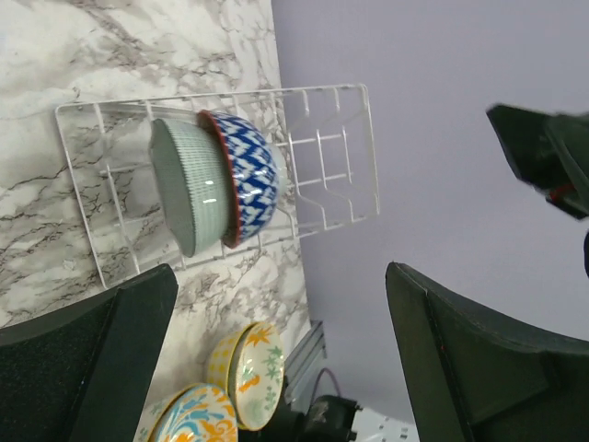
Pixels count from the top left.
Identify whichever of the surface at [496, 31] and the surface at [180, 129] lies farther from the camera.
The surface at [496, 31] is deeper.
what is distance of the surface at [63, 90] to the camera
Close to 11.5 inches.
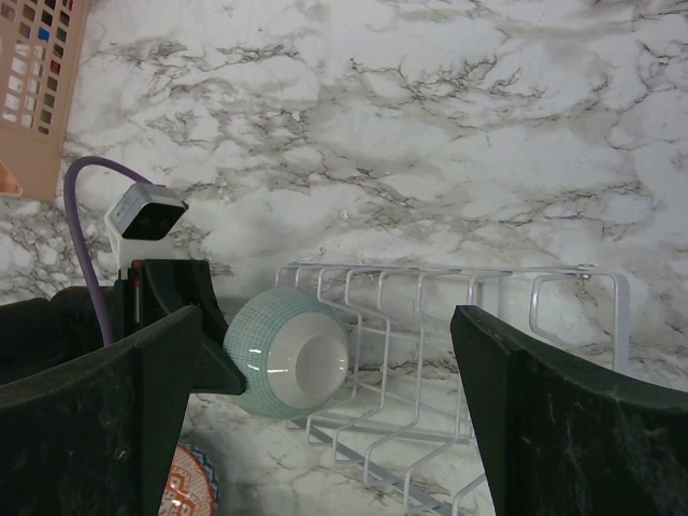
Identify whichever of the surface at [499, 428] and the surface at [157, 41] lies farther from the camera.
The surface at [157, 41] is deeper.
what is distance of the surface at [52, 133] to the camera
Close to 20.3 inches.
